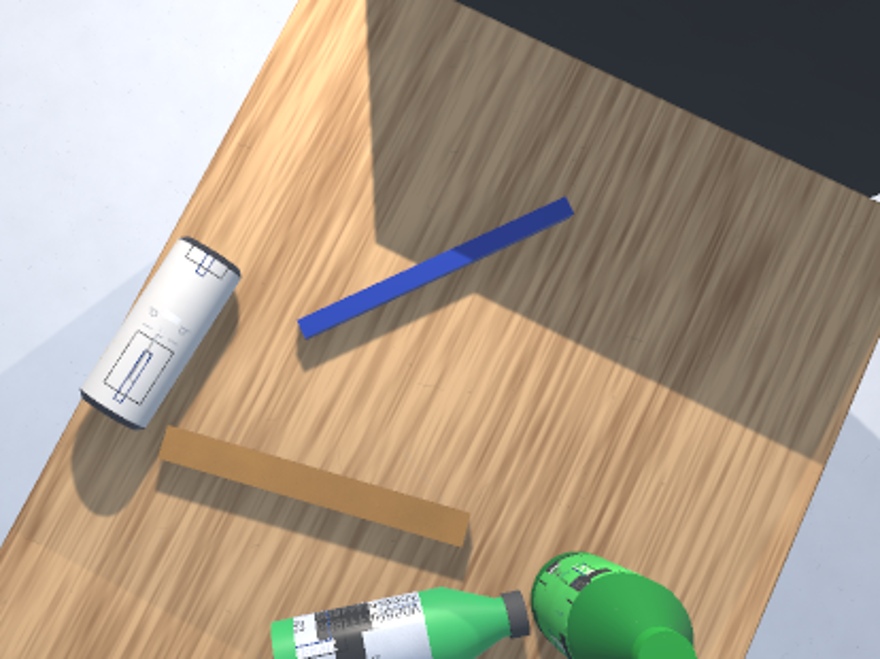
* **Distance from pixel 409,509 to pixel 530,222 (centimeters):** 22
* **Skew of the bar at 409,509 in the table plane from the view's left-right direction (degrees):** 15
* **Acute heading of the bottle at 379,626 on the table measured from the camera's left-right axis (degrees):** 12
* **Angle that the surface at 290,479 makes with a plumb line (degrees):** 90
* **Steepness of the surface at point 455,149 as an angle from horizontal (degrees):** 0
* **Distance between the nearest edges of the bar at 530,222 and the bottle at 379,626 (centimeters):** 19
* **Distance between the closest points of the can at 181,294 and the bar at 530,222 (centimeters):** 5
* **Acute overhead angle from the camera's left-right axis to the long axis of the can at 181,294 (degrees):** 59
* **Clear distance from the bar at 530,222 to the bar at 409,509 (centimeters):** 9
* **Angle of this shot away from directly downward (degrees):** 8
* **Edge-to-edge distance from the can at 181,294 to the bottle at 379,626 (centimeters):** 16
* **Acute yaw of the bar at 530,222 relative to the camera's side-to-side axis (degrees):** 26
